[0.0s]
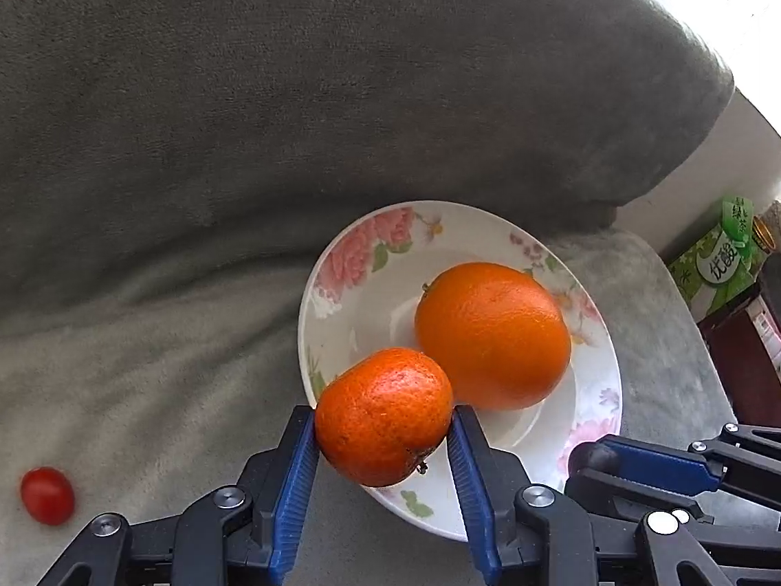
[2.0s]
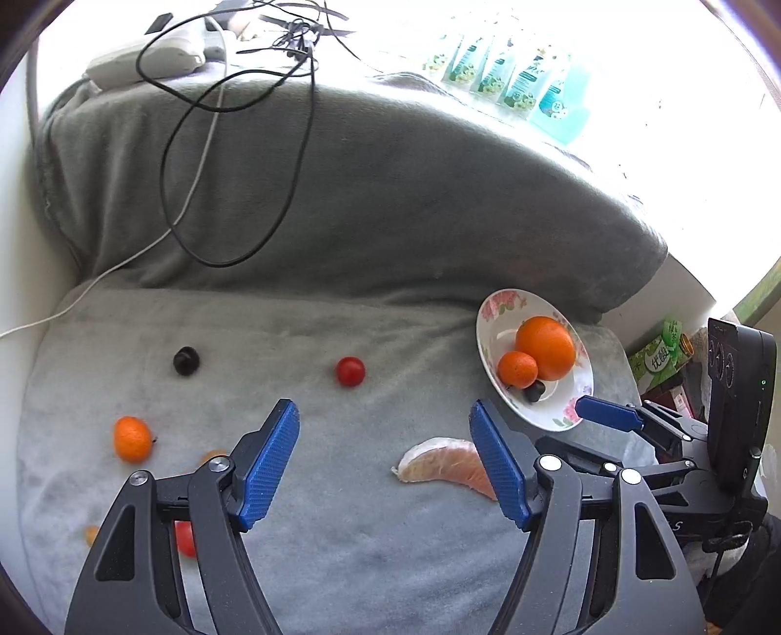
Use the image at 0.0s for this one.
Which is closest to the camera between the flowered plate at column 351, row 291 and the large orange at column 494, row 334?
large orange
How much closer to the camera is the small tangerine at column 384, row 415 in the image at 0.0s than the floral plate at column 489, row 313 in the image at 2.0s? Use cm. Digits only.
21.8
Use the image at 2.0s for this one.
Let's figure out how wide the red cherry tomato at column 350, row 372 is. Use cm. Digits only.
2.6
